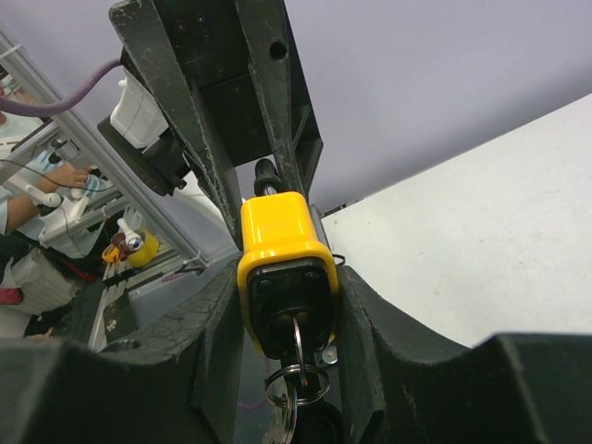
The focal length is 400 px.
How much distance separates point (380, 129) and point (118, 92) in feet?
1.596

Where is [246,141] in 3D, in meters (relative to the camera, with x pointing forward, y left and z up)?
(0.226, 0.028, 0.046)

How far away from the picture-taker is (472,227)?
2.249 ft

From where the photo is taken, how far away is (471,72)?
762 mm

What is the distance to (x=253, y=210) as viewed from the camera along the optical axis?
13.3 cm

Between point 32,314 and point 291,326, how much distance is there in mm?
2847

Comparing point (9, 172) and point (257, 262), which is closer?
point (257, 262)

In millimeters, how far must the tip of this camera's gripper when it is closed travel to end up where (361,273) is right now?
587

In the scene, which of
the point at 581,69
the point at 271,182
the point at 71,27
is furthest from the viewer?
the point at 581,69

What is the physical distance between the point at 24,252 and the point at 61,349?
2.720 m

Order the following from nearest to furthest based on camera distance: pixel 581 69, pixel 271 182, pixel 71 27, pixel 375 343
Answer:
pixel 375 343
pixel 271 182
pixel 71 27
pixel 581 69

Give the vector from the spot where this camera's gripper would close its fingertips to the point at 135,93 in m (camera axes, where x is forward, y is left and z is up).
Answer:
(0.262, 0.163, 0.150)

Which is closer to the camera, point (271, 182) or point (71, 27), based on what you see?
point (271, 182)

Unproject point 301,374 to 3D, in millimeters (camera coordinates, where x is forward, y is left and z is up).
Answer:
(110, -1, -42)

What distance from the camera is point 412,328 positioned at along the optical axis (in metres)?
0.085

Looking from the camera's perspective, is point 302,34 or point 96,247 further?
point 96,247

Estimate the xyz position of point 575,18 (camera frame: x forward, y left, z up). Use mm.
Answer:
(729, -518, 376)

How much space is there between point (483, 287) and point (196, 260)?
1.929 ft

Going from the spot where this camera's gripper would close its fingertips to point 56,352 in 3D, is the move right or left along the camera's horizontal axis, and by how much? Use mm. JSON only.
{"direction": "left", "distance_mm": 19}

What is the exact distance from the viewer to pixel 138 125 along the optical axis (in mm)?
472

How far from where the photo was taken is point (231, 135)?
222mm

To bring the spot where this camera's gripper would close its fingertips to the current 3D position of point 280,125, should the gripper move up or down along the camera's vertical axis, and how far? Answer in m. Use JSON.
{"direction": "up", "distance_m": 0.062}

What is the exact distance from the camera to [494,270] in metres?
0.611

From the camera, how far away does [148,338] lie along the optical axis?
0.254 feet

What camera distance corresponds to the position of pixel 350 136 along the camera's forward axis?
80.6 centimetres

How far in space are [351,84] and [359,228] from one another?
0.274 meters

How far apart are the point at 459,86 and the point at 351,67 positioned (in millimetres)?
225
